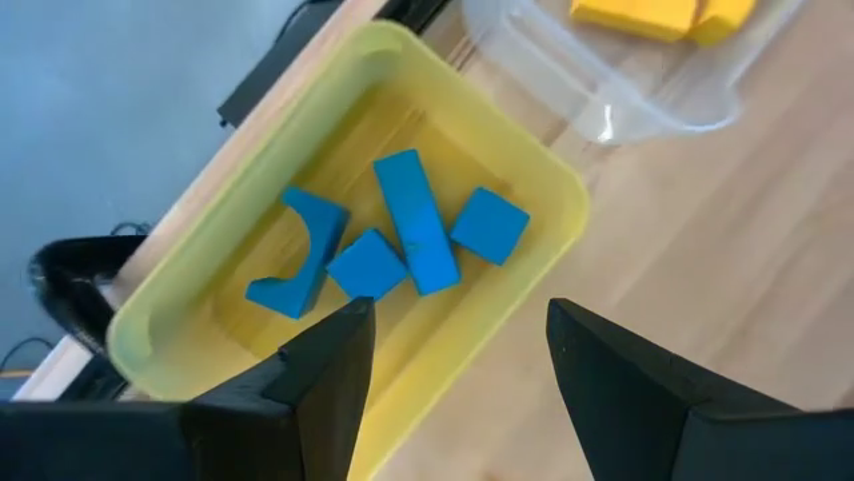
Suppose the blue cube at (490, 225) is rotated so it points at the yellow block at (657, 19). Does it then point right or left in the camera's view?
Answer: right
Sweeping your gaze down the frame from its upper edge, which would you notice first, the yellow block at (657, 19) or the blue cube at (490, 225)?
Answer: the yellow block
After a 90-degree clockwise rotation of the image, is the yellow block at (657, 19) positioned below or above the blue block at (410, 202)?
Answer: below
